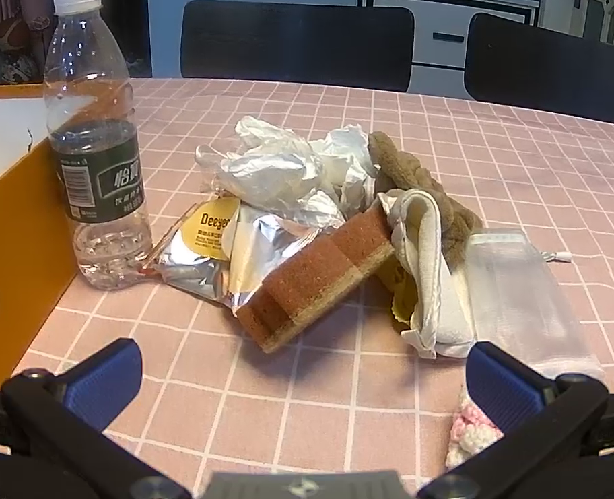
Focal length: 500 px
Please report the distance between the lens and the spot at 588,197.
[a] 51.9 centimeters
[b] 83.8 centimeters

[a]

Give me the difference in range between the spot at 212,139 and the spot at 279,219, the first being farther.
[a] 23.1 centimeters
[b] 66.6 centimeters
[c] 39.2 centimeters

[a]

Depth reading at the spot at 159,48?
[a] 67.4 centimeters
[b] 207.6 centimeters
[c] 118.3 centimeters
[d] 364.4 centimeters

[b]

